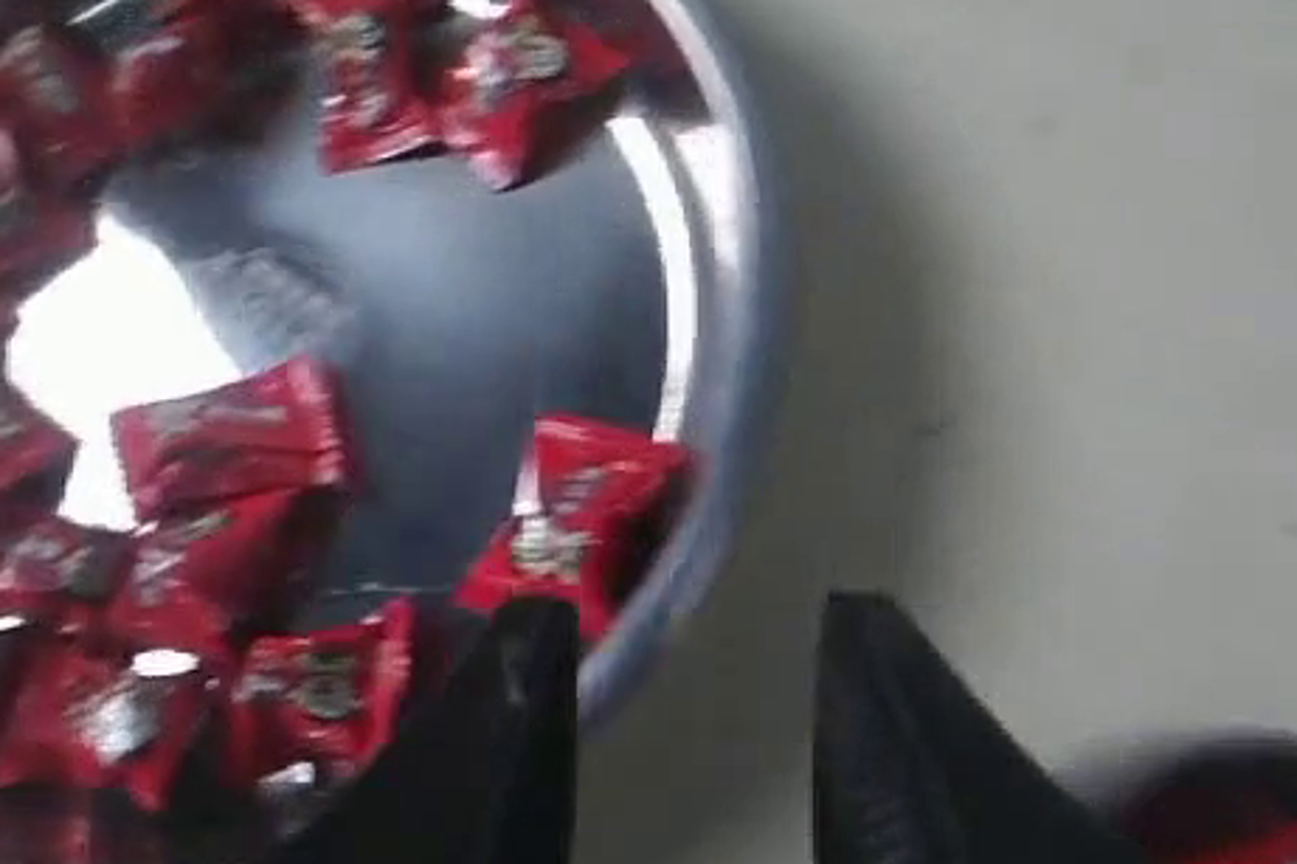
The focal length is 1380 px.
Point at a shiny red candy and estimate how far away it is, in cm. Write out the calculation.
Position in the image: (530, 60)
Opposite edges: (463, 151), (573, 23)
Apparent size = √((573 − 463)² + (151 − 23)²) = 169 px
True size ≈ 3.7 cm
Depth = focal length × true size ÷ apparent size = 1380 × 3.7 ÷ 169 = 30.2 cm
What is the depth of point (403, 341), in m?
0.29
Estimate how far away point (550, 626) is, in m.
0.11
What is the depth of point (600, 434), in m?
0.28
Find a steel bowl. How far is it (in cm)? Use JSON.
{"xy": [611, 291], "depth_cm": 29.2}
